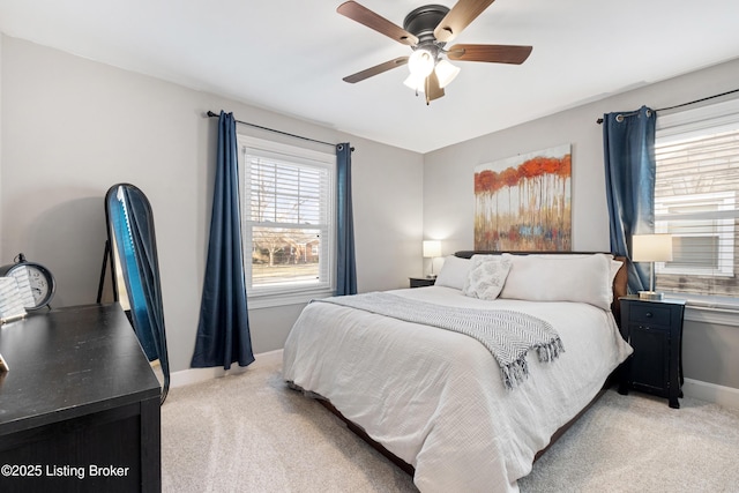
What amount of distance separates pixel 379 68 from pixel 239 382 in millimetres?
2684

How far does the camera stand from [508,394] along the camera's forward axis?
1444 millimetres

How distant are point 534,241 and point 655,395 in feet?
5.29

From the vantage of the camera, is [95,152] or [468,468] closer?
[468,468]

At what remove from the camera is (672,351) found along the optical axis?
7.77 ft

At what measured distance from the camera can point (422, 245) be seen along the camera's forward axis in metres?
4.77

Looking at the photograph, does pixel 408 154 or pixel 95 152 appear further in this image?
pixel 408 154

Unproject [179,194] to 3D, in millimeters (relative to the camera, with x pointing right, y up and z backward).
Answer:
(-1632, 446, -2789)

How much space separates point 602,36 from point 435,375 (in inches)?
94.5

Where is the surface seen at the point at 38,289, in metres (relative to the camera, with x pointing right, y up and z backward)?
(-1.74, -0.23, -1.71)

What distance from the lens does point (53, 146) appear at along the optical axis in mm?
2268

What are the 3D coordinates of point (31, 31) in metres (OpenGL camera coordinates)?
(-2.19, 1.39, -2.10)

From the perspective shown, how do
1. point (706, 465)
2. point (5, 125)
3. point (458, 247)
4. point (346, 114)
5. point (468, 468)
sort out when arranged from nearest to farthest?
point (468, 468) → point (706, 465) → point (5, 125) → point (346, 114) → point (458, 247)

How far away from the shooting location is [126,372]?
807 mm

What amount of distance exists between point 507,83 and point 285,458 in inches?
125

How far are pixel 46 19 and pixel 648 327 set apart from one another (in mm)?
4578

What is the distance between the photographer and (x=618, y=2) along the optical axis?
184 cm

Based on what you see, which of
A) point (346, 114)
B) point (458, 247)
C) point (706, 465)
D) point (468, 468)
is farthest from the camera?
point (458, 247)

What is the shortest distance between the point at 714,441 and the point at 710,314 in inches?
39.4

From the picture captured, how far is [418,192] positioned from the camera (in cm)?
471

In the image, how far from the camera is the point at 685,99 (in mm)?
2613

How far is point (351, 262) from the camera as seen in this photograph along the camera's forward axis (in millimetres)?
3754

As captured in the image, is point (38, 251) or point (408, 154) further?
point (408, 154)
